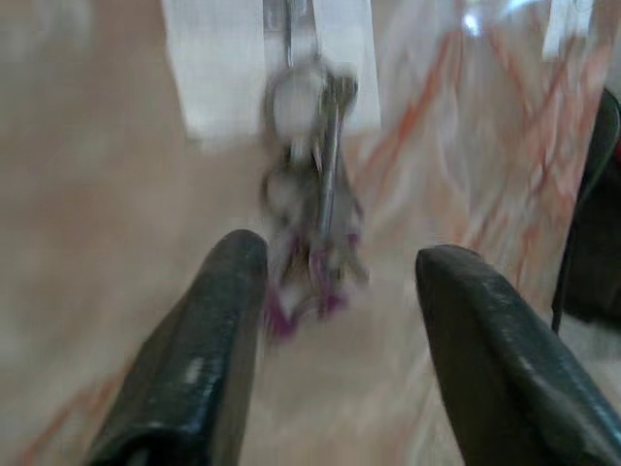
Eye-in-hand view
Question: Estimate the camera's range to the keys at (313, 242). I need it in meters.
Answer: 0.172 meters

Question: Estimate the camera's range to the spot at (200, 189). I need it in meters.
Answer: 0.131 meters

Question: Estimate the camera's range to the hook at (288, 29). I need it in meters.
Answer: 0.136 meters

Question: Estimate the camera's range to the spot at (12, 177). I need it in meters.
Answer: 0.097 meters

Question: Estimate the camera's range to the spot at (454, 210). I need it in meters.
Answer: 0.259 meters

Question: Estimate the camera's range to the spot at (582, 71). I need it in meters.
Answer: 0.351 meters

